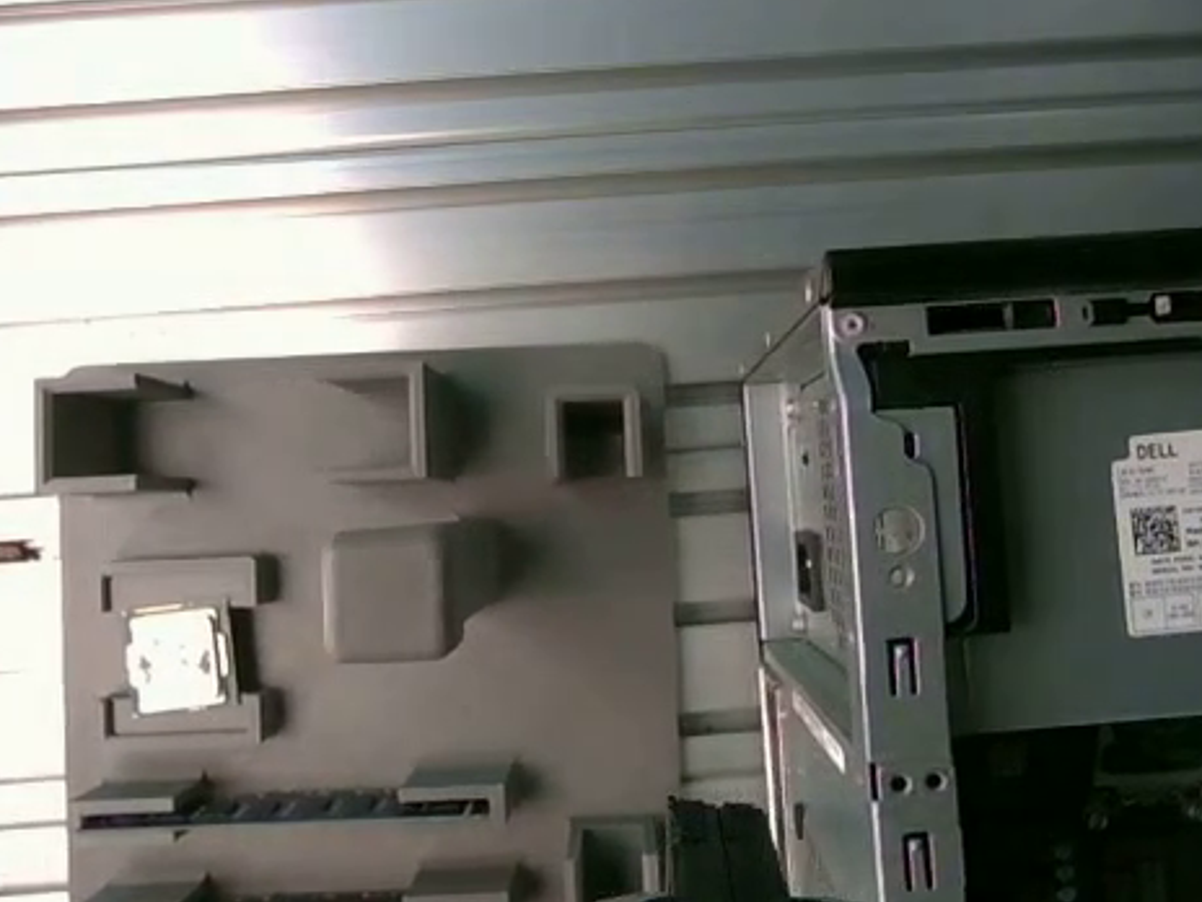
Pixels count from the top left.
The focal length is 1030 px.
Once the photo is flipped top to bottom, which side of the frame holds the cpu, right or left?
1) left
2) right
1
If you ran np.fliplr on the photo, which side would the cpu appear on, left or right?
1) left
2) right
2
